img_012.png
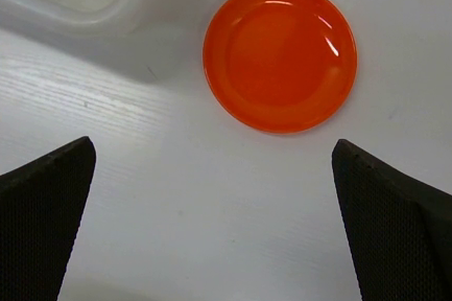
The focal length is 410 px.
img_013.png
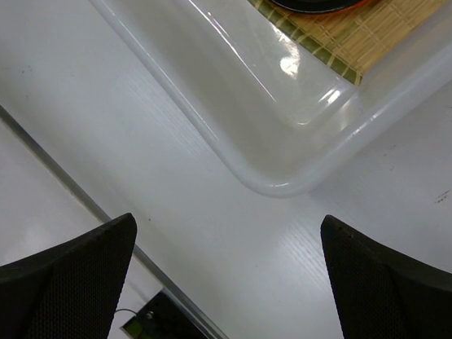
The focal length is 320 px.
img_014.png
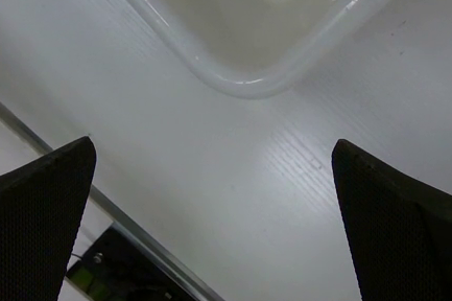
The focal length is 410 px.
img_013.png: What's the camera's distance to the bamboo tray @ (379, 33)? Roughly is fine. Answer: approximately 11 in
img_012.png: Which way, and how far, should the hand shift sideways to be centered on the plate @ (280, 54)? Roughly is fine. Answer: right 2 in
